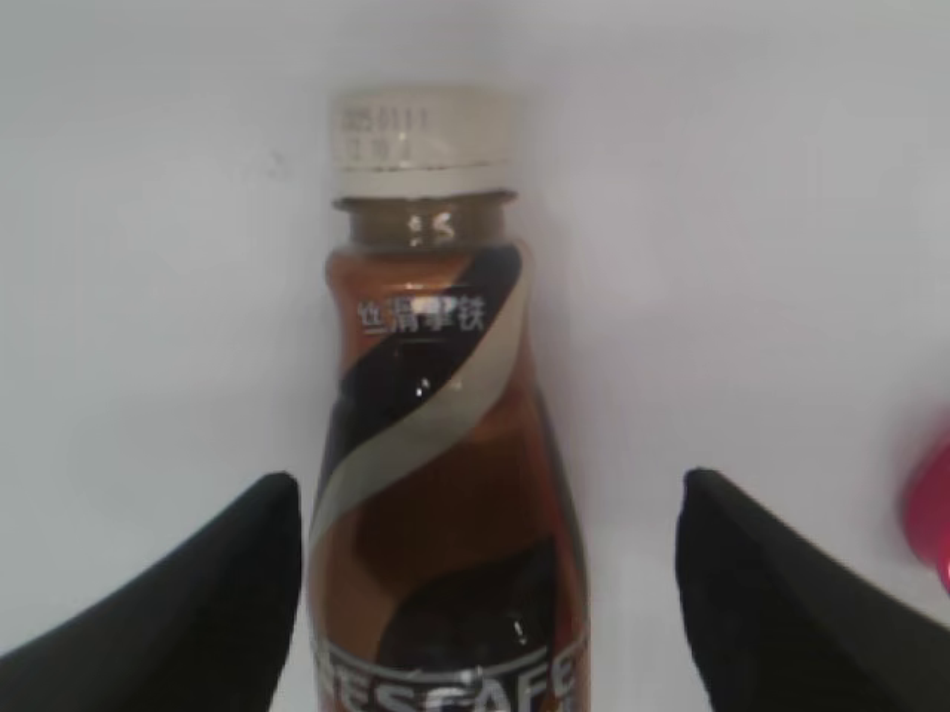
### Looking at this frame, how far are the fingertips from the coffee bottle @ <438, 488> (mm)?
11

